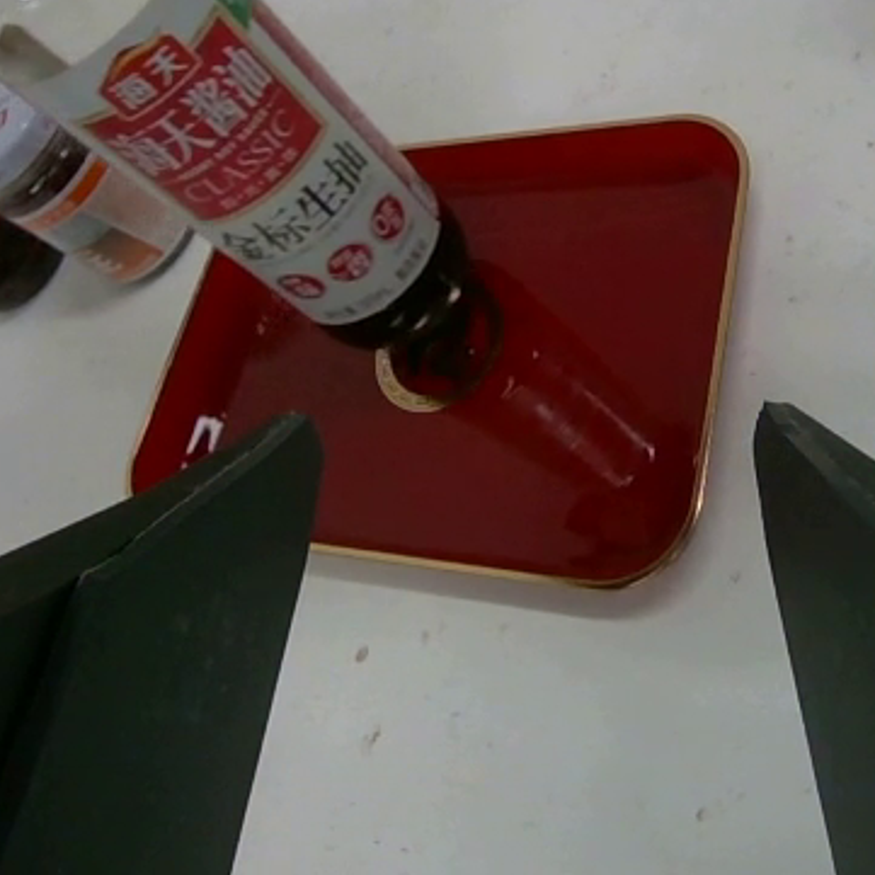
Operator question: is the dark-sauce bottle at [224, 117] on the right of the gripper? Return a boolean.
False
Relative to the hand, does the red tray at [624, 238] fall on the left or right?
Right
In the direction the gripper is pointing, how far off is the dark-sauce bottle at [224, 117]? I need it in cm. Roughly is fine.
12 cm
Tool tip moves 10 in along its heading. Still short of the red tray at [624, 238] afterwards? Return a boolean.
False
